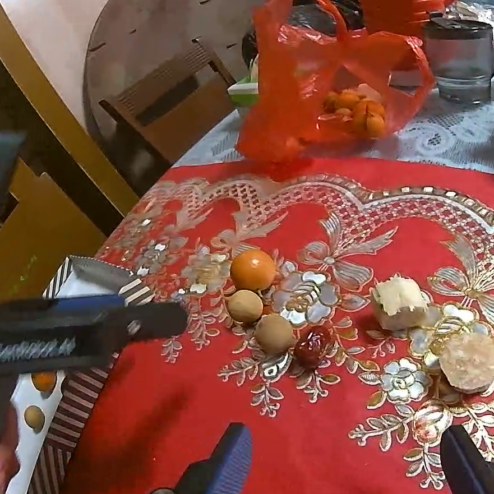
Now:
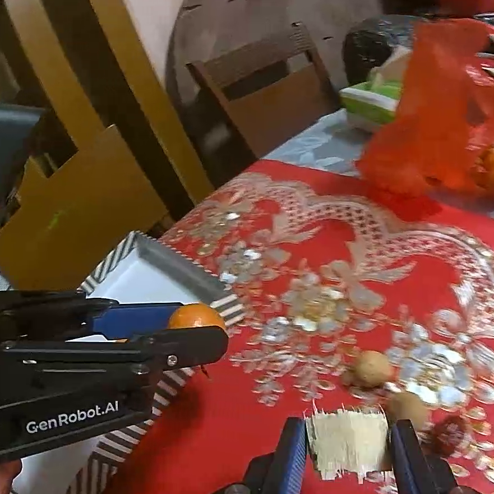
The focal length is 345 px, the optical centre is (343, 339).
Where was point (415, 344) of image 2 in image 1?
[285, 277]
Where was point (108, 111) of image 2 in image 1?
[37, 159]
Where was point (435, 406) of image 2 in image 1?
[304, 325]
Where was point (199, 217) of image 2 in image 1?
[121, 231]
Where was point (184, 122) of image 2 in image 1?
[109, 156]
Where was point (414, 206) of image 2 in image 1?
[289, 167]
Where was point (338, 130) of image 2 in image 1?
[235, 126]
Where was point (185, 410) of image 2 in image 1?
[114, 387]
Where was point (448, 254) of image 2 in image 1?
[317, 197]
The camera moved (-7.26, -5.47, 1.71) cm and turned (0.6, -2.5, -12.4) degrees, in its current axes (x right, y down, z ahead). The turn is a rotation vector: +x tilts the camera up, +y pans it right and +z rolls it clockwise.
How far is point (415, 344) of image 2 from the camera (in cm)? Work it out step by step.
Same point in image 1: (285, 277)
Lens distortion: small
Without the rotation = (285, 277) rotated by (-0.6, 2.5, 12.4) degrees = (314, 272)
Shift in x = 314 − 415 = -101 px
Pixels from centre = 314 − 343 = -29 px
Depth = (focal length × move right − pixels from centre × move ahead) / shift = (345 × (-7.26) − (-29) × 1.71) / (-101) = (-2504.7 − (-49.59)) / (-101) = -2455.11 / (-101) = 24.3 cm
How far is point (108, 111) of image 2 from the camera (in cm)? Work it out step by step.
Same point in image 1: (37, 159)
Lens distortion: too large to triangulate
Depth ≈ 50.9 cm
